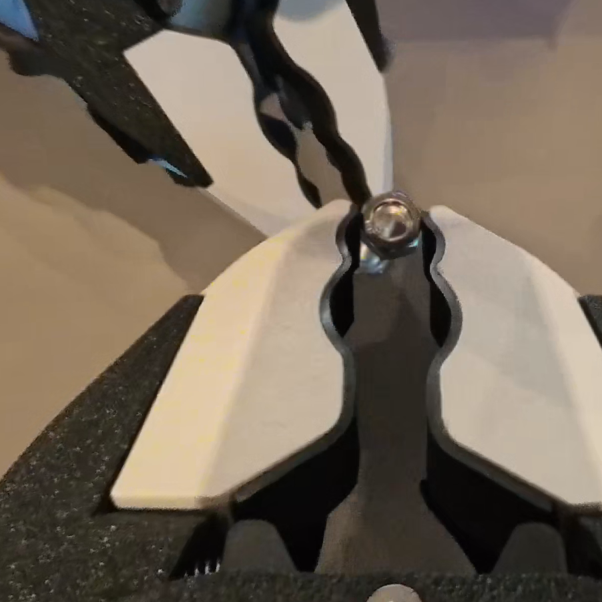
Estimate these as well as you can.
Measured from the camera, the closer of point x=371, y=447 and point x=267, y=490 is point x=267, y=490.
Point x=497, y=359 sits 0.078 meters from the camera.
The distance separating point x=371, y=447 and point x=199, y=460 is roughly 0.114 meters.
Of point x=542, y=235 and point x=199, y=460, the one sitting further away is point x=542, y=235.
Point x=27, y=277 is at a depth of 0.204 meters.
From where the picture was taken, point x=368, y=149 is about 0.174 meters away.
